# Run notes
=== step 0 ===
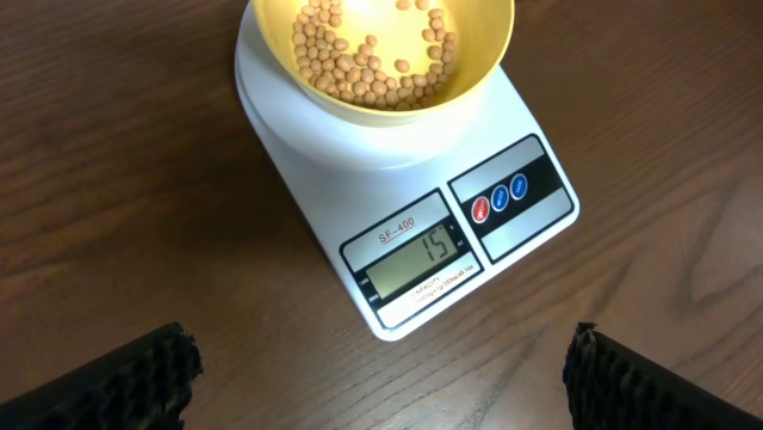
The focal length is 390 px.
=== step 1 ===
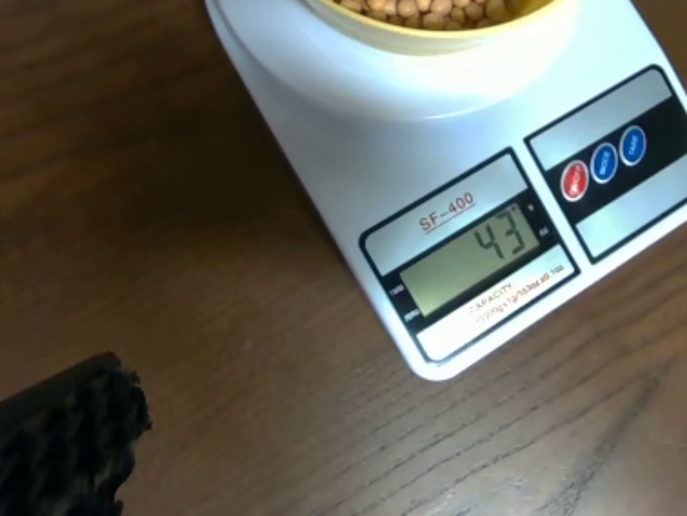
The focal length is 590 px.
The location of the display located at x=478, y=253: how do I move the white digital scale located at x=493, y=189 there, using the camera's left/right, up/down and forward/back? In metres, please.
0.006 m left, then 0.023 m down, then 0.003 m back
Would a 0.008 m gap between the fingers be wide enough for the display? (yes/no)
No
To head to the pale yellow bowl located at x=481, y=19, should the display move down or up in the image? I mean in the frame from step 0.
Up
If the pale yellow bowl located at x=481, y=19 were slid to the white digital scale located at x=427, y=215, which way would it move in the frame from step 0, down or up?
Down
